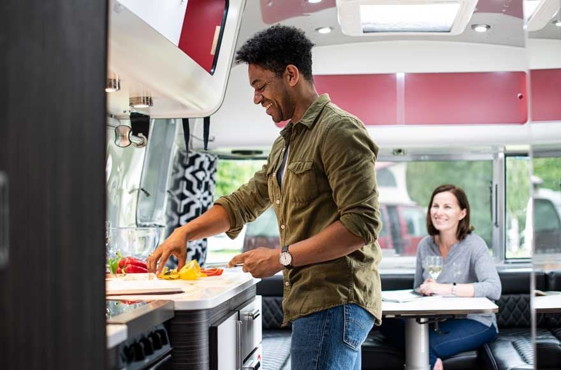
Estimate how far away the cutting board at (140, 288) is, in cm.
241.0
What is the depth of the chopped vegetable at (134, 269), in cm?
294.5
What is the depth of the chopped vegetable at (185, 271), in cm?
289.6
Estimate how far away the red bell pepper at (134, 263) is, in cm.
297.9
